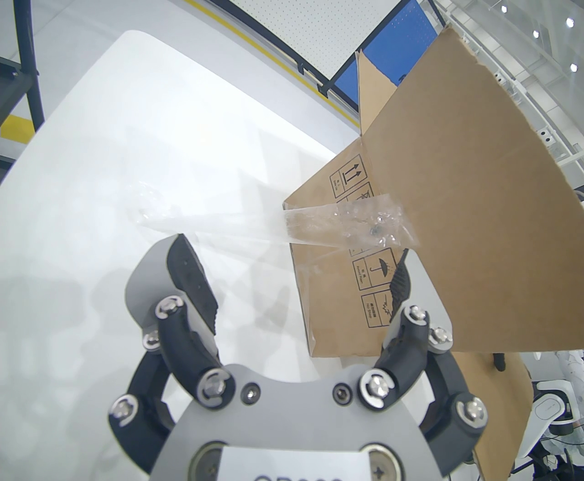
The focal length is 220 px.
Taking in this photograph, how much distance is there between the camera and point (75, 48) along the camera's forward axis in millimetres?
831

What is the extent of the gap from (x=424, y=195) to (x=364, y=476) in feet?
0.577

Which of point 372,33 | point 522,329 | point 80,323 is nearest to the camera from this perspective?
point 522,329

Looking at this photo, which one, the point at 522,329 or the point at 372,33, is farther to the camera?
the point at 372,33

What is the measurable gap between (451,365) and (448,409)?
0.017 m

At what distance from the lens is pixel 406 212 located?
7.17 inches

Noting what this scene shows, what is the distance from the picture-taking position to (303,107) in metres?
1.883

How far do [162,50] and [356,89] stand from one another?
2542 mm

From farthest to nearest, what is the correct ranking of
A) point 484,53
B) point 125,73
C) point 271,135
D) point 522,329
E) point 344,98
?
point 484,53, point 344,98, point 271,135, point 125,73, point 522,329

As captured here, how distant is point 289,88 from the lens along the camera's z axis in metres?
1.847

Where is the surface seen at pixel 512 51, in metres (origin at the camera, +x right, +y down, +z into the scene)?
(3.633, -3.200, 3.131)

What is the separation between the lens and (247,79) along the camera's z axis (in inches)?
60.14

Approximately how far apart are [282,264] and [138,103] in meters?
0.284

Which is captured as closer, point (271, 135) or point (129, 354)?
point (129, 354)

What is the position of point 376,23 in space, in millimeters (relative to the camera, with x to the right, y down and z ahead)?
(691, -1908, 1769)

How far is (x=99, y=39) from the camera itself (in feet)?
3.010

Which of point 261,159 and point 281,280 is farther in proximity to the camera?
point 261,159

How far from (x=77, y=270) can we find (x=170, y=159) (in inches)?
6.29

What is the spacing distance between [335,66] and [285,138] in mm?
2266

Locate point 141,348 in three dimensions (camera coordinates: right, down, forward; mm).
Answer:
(-135, 94, 182)

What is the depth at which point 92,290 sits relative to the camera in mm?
176

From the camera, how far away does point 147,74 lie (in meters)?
0.289

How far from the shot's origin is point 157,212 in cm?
23.4
